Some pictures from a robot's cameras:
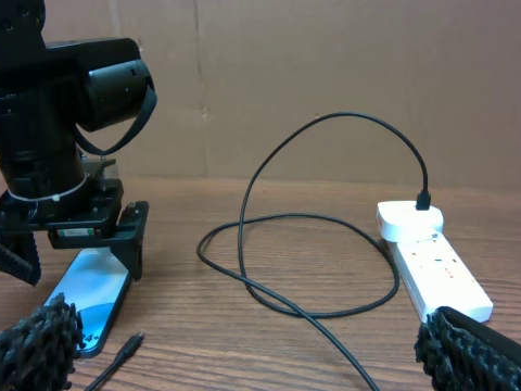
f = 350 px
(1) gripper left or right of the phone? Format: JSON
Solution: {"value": "right"}
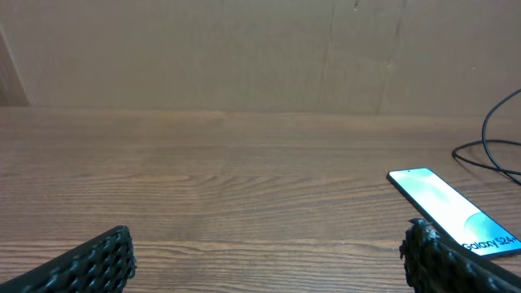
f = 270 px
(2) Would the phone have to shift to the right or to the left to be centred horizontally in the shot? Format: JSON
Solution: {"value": "left"}
